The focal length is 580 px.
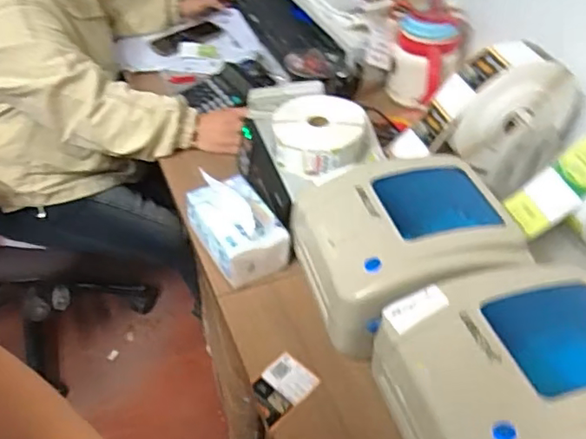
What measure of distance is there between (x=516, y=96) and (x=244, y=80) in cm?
49.2

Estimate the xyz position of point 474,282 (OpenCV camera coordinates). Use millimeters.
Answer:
(182, 64, 605)

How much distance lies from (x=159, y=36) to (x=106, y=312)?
74.4 cm

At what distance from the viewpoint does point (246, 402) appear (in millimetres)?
926

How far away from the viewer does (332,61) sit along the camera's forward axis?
3.425 ft

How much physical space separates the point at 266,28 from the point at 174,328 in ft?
2.698

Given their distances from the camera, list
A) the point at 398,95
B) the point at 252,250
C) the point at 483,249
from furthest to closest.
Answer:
1. the point at 398,95
2. the point at 252,250
3. the point at 483,249

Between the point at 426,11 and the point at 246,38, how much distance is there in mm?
412

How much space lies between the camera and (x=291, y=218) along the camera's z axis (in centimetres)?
79.1

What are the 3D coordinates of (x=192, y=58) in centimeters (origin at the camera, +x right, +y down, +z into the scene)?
(-21.1, -33.6, 119.6)

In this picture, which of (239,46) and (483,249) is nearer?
(483,249)

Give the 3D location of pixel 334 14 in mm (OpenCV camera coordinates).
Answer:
(81, -410, 1173)

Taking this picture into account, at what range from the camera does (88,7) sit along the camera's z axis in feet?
3.556

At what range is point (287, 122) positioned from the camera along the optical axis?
822 millimetres

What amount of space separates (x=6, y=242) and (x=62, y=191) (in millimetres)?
193

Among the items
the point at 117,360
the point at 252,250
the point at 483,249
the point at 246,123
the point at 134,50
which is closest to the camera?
the point at 483,249

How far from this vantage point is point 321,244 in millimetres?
682

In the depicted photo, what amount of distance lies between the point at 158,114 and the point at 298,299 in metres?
0.389

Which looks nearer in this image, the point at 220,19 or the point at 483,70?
the point at 483,70

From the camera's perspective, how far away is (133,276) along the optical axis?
156.1cm

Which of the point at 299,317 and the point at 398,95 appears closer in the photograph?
the point at 299,317

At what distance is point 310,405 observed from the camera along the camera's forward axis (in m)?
0.673

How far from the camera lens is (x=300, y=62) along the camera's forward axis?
3.351ft
